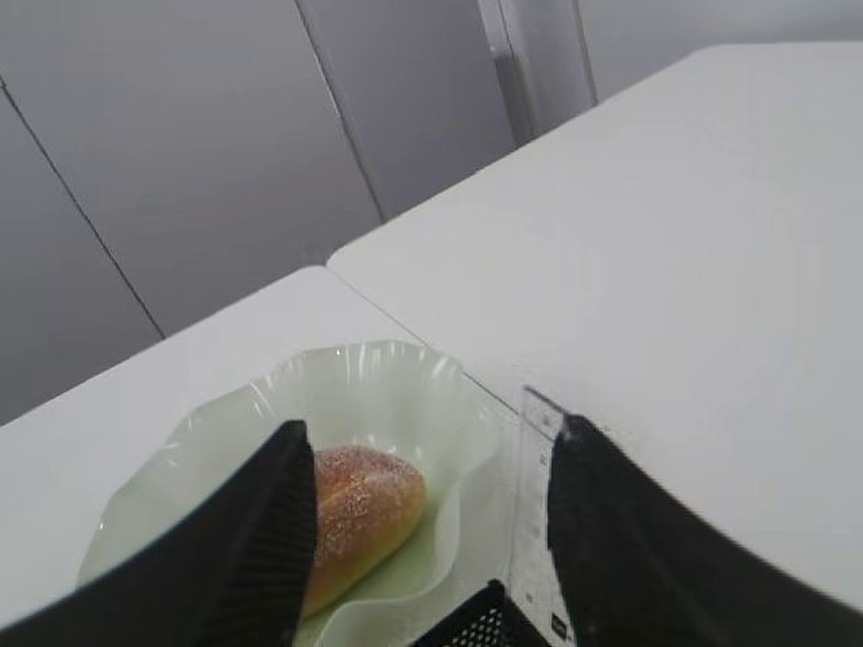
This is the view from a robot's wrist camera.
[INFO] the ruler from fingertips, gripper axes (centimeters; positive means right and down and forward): [5, 18, 12]
